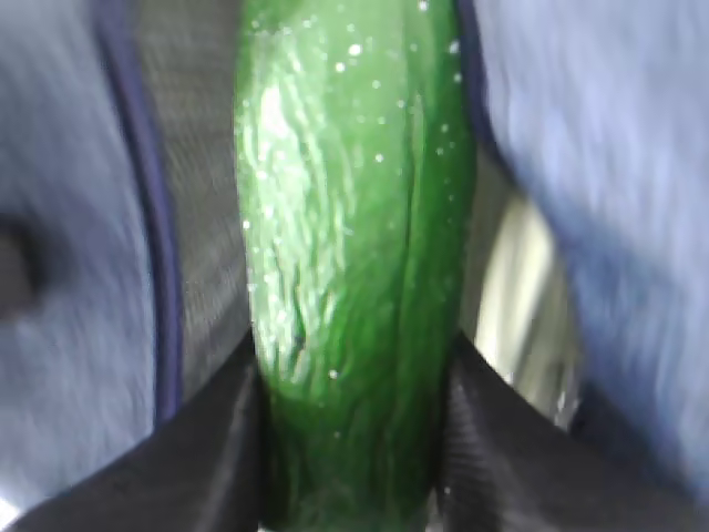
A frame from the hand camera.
Tell me the distance between the camera and pixel (389, 109). Give it in centimetres.
Answer: ~8 cm.
how far between pixel (443, 436) and the cucumber seen at (356, 277)
Give it in centimetres.
Answer: ~4 cm.
Let me check the distance from pixel (389, 109) to pixel (346, 45). Give it in centimetres.
Answer: ~1 cm.
What's the z-distance of pixel (451, 416) from the camera (centimetres)?
Answer: ~9 cm.
